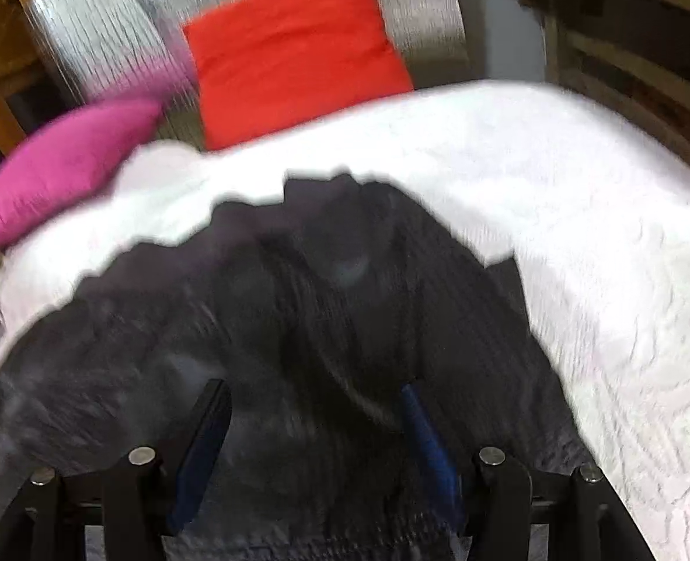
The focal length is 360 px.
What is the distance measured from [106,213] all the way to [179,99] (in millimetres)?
483

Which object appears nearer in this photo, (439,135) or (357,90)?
(439,135)

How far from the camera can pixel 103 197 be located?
451mm

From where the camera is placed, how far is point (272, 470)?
128mm

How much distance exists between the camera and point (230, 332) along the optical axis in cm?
17.1

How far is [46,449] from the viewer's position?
142mm

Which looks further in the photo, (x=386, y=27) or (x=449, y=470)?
(x=386, y=27)

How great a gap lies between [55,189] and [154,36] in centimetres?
51.4

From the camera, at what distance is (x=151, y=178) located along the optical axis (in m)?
0.48

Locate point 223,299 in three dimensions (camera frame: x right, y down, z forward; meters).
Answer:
(-0.065, 0.010, 0.184)

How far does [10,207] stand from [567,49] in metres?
1.21

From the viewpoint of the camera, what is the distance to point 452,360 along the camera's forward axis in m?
0.14

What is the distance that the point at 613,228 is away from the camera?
22.8 centimetres

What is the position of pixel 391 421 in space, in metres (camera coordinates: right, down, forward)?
(0.020, 0.058, 0.140)

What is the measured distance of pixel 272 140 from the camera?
0.52 m

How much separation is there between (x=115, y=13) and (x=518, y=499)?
1.02 meters

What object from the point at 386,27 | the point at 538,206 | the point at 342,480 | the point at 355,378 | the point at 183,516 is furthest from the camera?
the point at 386,27

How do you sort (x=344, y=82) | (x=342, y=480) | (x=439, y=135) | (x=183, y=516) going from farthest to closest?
(x=344, y=82)
(x=439, y=135)
(x=342, y=480)
(x=183, y=516)

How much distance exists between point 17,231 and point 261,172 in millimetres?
475

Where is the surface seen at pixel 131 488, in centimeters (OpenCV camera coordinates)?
(-4.6, 4.6, 5.9)

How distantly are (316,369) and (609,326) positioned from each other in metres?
0.18

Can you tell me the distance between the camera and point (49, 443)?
0.478ft

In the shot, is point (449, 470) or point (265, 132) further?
point (265, 132)
